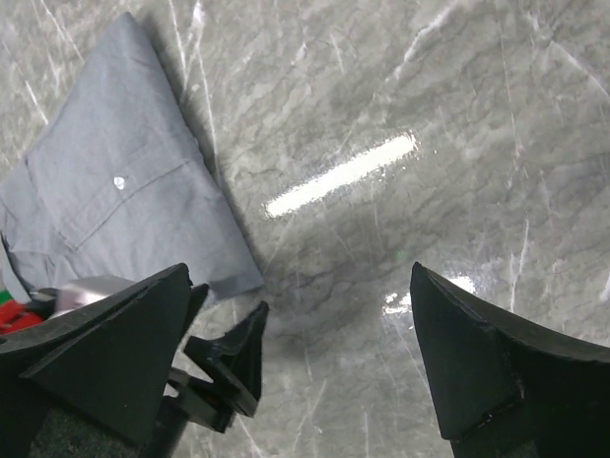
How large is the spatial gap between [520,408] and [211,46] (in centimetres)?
32.2

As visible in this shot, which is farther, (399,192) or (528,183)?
(399,192)

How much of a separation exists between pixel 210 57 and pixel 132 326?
26.8cm

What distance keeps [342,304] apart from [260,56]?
0.20 metres

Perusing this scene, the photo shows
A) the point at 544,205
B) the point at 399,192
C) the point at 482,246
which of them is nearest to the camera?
the point at 544,205

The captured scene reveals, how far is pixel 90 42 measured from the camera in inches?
15.24

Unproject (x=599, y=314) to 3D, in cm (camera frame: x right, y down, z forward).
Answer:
(16.3, 4.8, 21.0)

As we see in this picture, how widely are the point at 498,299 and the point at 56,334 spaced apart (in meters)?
0.23

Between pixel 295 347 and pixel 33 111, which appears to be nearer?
pixel 295 347

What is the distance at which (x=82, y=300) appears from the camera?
16.3 cm

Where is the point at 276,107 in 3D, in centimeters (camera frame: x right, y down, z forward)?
(-2.1, -9.1, 29.1)

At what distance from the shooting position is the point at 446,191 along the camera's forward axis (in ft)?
0.79

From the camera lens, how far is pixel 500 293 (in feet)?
0.77

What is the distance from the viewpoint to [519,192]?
218 millimetres

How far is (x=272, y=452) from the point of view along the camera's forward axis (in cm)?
37.5

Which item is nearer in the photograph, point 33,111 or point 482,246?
point 482,246

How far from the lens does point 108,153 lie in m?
0.35

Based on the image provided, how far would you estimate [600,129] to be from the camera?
19.3 centimetres

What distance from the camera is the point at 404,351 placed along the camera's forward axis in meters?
0.28

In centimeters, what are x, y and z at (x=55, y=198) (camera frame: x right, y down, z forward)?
(-26.7, -3.3, 41.5)

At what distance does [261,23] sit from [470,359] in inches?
10.75

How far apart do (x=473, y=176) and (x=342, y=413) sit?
216 mm

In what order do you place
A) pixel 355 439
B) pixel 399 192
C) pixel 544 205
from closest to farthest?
1. pixel 544 205
2. pixel 399 192
3. pixel 355 439
